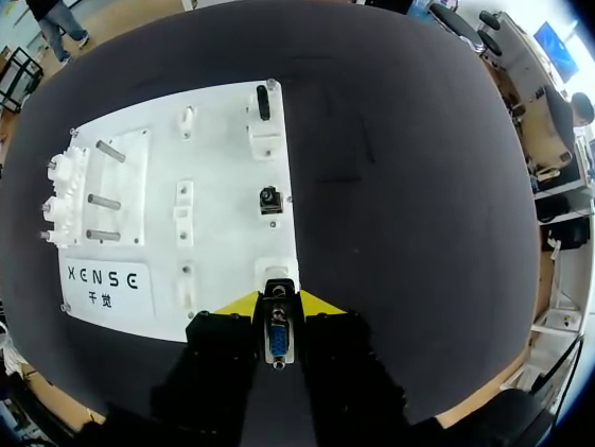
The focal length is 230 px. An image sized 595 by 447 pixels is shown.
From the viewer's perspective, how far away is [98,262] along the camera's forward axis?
6.42 inches

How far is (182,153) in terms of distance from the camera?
7.28 inches

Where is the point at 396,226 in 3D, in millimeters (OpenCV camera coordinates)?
(96, 4, 203)

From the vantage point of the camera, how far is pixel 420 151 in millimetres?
215

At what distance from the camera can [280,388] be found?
178 mm

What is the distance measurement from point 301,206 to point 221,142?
0.311 feet

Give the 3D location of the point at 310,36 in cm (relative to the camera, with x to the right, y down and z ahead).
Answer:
(2.0, -24.6, 22.1)

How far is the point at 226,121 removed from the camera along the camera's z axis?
7.53 inches

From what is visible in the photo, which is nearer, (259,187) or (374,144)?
(259,187)

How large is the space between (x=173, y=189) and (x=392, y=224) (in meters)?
0.208

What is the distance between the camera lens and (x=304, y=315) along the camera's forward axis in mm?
86

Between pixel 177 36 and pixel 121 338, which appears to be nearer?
pixel 121 338

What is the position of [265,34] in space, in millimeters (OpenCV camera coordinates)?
(-39, -248, 216)

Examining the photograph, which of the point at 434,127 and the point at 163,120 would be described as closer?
the point at 163,120

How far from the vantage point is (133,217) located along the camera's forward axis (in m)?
0.170

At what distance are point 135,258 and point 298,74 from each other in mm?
257

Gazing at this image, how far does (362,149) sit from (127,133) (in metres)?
0.249

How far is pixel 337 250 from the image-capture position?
0.644ft

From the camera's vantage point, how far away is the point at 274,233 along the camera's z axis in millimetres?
186

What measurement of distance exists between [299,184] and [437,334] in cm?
22.8

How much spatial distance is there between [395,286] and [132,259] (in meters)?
0.254
